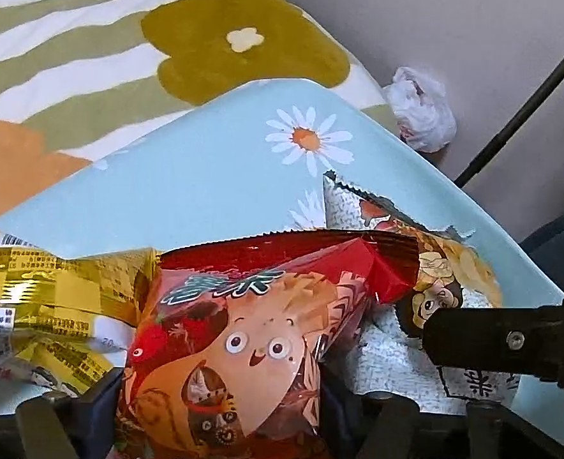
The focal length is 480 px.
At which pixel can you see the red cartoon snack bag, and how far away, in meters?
[244,355], 0.117 meters

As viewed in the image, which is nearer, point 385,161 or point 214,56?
point 385,161

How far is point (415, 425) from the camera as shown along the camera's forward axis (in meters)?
0.091

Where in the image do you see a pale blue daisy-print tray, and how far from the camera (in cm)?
[226, 170], 23.7 cm

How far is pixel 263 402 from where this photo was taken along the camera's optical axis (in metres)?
0.110

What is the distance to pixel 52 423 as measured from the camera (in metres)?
0.082

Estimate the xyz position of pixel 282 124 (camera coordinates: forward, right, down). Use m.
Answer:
(0.265, 0.001, -0.059)

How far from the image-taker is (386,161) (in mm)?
268

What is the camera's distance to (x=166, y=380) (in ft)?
0.375

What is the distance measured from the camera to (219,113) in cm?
26.0

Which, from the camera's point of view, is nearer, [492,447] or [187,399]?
[492,447]

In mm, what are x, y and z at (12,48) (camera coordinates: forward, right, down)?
(486, -319, -230)

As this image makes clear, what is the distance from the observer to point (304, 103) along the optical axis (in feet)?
0.920

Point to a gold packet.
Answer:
(14, 297)

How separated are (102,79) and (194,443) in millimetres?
472

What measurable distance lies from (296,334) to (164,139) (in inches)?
6.09

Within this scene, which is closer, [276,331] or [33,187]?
[276,331]

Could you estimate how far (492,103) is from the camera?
72.3 centimetres

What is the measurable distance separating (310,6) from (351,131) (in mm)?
679

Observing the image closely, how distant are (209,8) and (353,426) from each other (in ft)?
2.017
